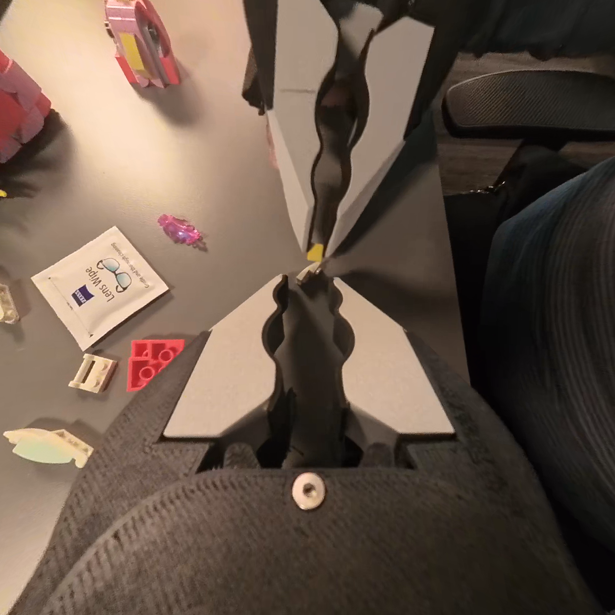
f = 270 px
| deeper object, the chair armrest at (x=534, y=102) vs the spot at pixel (x=612, y=342) | The chair armrest at (x=534, y=102) |
| closer to viewer the grey table at (x=206, y=130) vs the spot at pixel (x=351, y=597) | The spot at pixel (x=351, y=597) |
| camera range to the red brick at (x=150, y=362) | 13.9 centimetres |
| depth to the spot at pixel (x=259, y=31) | 10.6 centimetres |
| nearer to lens (the spot at pixel (x=50, y=147) / the white wipe sachet at (x=99, y=284)) | The white wipe sachet at (x=99, y=284) |
| farthest of the spot at pixel (x=424, y=183) and the spot at pixel (x=169, y=531) | The spot at pixel (x=424, y=183) |
